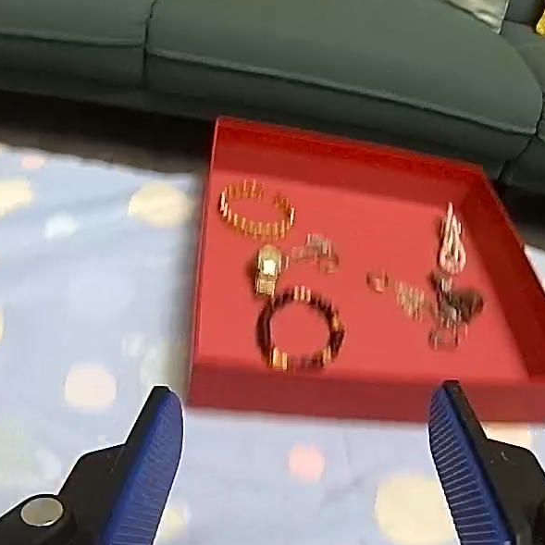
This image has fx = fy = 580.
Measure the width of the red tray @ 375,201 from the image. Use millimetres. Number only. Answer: 249
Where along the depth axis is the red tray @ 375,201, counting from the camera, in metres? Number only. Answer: 0.506
